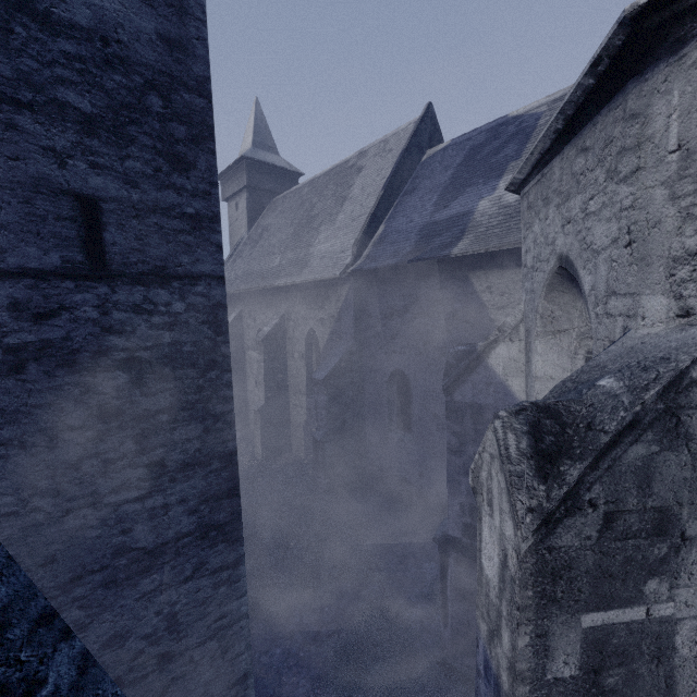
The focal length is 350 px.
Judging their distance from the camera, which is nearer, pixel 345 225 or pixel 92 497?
pixel 92 497

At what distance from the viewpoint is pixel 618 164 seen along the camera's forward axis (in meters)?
2.48

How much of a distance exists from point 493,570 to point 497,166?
33.2 feet

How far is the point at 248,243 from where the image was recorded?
2080cm

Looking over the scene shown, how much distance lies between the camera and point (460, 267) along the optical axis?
856 cm

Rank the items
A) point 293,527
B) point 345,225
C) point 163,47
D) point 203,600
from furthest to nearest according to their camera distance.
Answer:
point 345,225 → point 293,527 → point 203,600 → point 163,47

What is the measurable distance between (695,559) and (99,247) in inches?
215

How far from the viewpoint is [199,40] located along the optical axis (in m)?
4.20

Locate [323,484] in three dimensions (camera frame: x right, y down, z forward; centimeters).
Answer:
(-77, 428, 1099)

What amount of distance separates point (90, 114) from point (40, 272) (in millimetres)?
1711

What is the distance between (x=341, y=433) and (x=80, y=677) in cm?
1043

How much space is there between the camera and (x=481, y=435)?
506 cm

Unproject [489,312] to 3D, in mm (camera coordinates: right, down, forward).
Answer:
(3279, -848, 8102)

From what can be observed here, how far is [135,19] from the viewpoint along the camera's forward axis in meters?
3.77

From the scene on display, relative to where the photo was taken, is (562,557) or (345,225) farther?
(345,225)

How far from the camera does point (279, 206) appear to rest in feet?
67.8

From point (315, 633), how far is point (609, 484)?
22.8 feet

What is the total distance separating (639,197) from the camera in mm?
2311

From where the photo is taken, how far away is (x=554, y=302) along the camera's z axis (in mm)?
3828

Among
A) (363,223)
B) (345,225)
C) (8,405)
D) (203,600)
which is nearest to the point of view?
(8,405)

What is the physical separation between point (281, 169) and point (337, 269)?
49.9ft

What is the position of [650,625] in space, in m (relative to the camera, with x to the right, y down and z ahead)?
(1.75, 1.61, 2.02)

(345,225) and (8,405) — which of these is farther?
(345,225)
